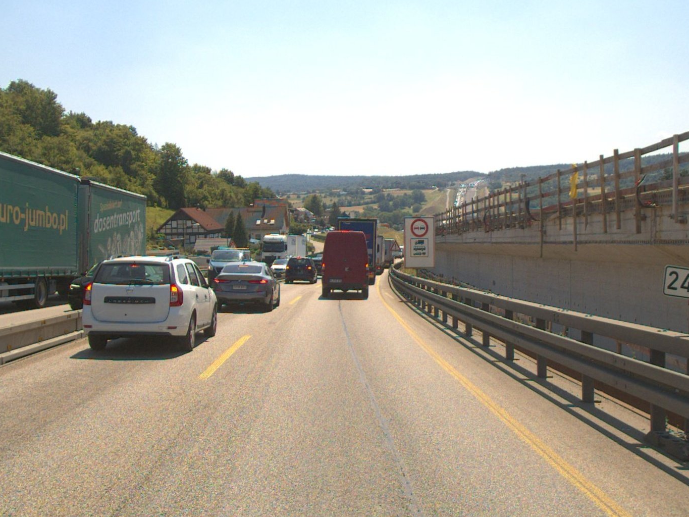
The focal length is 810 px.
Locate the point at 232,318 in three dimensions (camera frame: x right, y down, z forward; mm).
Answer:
(-2875, 1469, 21012)

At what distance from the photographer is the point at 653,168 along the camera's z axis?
746 inches

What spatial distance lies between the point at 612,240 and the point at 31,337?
15397 mm

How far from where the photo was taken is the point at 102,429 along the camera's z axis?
730 cm

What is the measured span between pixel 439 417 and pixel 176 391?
3179mm

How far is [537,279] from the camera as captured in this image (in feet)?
113

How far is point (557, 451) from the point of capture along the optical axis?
6728mm

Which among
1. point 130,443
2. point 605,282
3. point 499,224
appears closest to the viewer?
point 130,443

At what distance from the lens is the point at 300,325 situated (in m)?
19.0

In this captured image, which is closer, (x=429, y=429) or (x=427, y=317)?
(x=429, y=429)

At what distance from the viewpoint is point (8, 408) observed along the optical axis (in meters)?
8.37

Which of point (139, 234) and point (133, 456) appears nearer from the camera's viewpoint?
point (133, 456)

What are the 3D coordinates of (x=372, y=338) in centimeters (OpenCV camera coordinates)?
(56, 151, 1626)

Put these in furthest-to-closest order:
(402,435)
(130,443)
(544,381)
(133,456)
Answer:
(544,381) → (402,435) → (130,443) → (133,456)

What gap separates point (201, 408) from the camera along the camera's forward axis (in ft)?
27.8

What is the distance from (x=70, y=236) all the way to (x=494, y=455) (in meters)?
22.2

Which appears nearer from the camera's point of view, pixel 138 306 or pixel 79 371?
pixel 79 371

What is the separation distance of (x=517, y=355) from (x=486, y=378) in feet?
13.0

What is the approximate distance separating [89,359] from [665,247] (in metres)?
13.4

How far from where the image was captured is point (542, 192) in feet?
93.8

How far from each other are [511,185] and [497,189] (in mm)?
2742

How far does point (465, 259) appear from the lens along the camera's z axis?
184 ft

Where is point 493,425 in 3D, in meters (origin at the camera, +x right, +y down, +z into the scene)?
(1.42, 1.52, 7.77)
